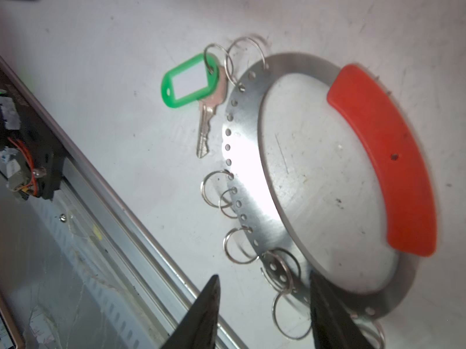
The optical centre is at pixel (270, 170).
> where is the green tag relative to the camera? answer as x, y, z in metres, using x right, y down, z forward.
(-0.045, -0.054, 0.123)
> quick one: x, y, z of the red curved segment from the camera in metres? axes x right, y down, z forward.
(0.042, -0.032, 0.086)
